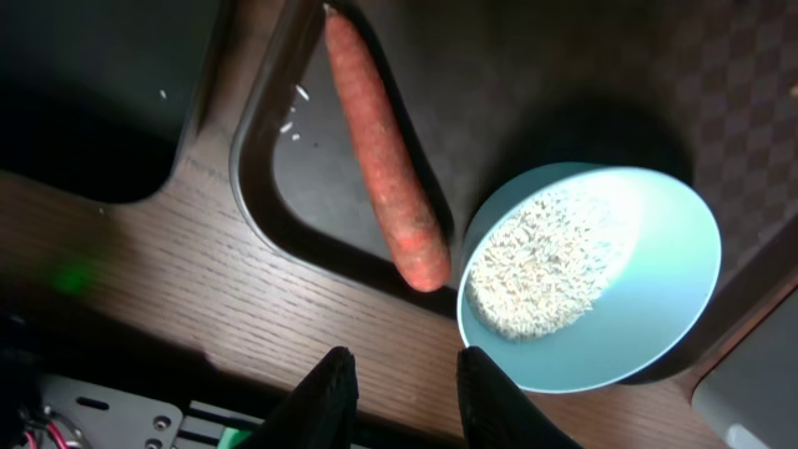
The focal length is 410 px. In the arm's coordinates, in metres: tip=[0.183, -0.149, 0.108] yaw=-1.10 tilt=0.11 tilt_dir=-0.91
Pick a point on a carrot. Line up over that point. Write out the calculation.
Carrot: at (400, 203)
Going straight down, the gripper lands at: (377, 211)
Offset right in the image ≈ 0.011 m
Offset up in the image ≈ 0.004 m
Image right, in the arm's axes = (cos(yaw), sin(yaw)) = (cos(-1.10), sin(-1.10)) = (0.454, -0.891)
Image up, in the arm's axes = (-sin(yaw), cos(yaw)) = (0.891, 0.454)
Move = offset right · image right + offset up · image up = 0.011 · (0.454, -0.891) + 0.004 · (0.891, 0.454) = (0.009, -0.008) m
Target = tip + move = (0.183, -0.149) + (0.009, -0.008) = (0.192, -0.157) m
Length of the move = √(0.009² + (-0.008)²) = 0.012 m
Lined up before moving (within 0.02 m)? 0.012 < 0.02, so yes
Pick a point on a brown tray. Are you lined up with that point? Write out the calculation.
Brown tray: at (621, 85)
Going straight down, the gripper lands at: (377, 211)
Offset right in the image ≈ 0.117 m
Offset up in the image ≈ 0.051 m
Image right, in the arm's axes = (cos(yaw), sin(yaw)) = (cos(-1.10), sin(-1.10)) = (0.454, -0.891)
Image up, in the arm's axes = (-sin(yaw), cos(yaw)) = (0.891, 0.454)
Move = offset right · image right + offset up · image up = 0.117 · (0.454, -0.891) + 0.051 · (0.891, 0.454) = (0.099, -0.081) m
Target = tip + move = (0.183, -0.149) + (0.099, -0.081) = (0.282, -0.230) m
Length of the move = √(0.099² + (-0.081)²) = 0.128 m
Lined up (within 0.02 m)? 0.128 ≥ 0.02, so no
